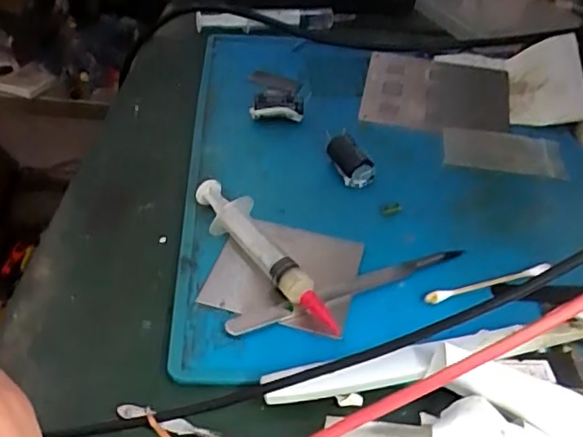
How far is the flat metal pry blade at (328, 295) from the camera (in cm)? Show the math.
Edges: (225, 330), (459, 250)
Actual span ~ 11.6 cm
Span in the image = sqrt((459 - 225)**2 + (330 - 250)**2) = 247 px
Focal length ~ 600 px
Depth = focal length * actual span / span in the image = 600 * 11.6 / 247 = 28.2 cm
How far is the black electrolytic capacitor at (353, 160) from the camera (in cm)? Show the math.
Edges: (336, 135), (366, 185)
Actual span ~ 3.4 cm
Span in the image = sqrt((366 - 336)**2 + (185 - 135)**2) = 58 px
Depth = focal length * actual span / span in the image = 600 * 3.4 / 58 = 35.2 cm
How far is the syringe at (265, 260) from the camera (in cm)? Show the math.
Edges: (195, 197), (340, 326)
Actual span ~ 9.2 cm
Span in the image = sqrt((340 - 195)**2 + (326 - 197)**2) = 194 px
Depth = focal length * actual span / span in the image = 600 * 9.2 / 194 = 28.5 cm
